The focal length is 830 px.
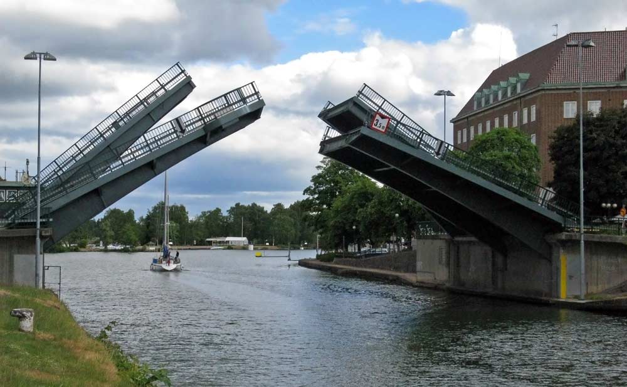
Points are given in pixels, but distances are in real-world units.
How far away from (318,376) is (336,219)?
5596cm

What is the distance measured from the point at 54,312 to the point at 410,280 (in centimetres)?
3074

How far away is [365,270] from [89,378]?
4838 cm

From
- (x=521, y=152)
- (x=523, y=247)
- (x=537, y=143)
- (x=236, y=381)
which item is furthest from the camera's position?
(x=537, y=143)

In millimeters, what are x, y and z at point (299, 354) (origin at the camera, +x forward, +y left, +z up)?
(21188, 360, -4099)

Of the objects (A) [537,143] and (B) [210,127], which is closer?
(B) [210,127]

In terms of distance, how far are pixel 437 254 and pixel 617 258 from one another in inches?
555

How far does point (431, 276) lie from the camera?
152ft

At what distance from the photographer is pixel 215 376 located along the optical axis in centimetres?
1764

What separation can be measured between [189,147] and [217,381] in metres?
14.3

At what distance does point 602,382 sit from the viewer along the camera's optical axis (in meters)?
17.3

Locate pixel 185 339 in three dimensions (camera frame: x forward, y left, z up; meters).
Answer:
(23.69, 3.64, -4.15)

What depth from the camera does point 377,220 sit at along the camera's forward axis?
61.6 m

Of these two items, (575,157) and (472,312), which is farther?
(575,157)

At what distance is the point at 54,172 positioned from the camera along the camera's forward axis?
30109 millimetres

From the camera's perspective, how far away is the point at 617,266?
3209cm

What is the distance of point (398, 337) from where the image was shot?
24547 mm

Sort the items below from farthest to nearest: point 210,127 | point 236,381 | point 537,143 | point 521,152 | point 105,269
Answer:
1. point 105,269
2. point 537,143
3. point 521,152
4. point 210,127
5. point 236,381

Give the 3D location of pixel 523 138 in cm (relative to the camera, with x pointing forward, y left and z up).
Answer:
(4691, -1186, 308)

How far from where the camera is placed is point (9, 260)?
29.1 m

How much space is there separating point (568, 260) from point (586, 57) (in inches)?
1345

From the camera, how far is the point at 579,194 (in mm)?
35562
